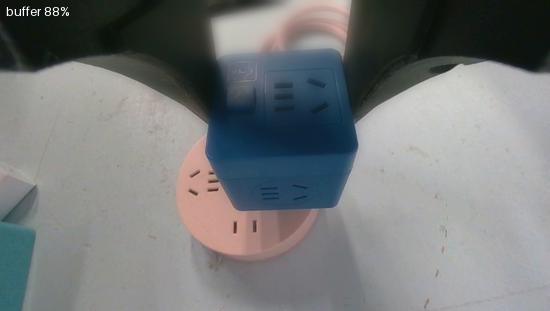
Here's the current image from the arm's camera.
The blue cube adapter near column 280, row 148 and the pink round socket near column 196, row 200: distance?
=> ~10.6 cm
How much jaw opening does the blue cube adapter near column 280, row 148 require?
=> ~5.7 cm
